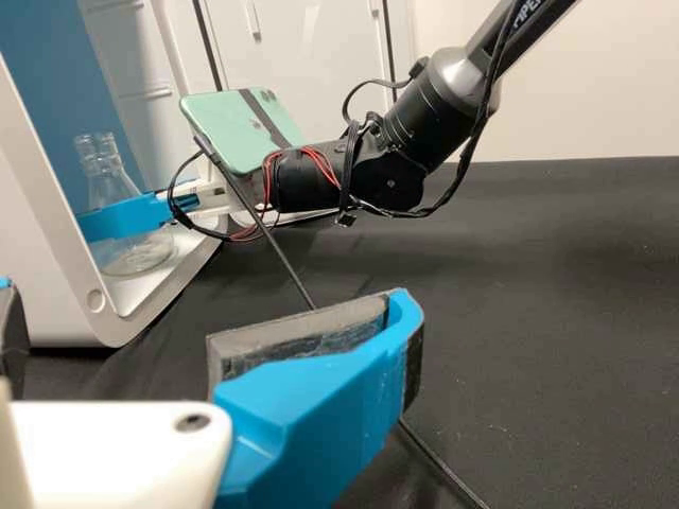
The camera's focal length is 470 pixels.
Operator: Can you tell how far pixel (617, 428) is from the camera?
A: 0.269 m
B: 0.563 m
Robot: A: 0.269 m
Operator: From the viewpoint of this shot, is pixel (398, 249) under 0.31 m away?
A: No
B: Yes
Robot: A: No
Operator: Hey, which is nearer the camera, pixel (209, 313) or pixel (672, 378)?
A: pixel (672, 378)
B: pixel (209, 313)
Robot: A: pixel (672, 378)
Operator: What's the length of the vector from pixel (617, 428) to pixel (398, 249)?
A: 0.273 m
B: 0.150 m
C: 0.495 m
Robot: A: 0.273 m
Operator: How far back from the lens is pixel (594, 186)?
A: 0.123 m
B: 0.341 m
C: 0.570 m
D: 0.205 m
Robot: C: 0.570 m
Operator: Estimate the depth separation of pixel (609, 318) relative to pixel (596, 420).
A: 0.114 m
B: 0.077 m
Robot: B: 0.077 m
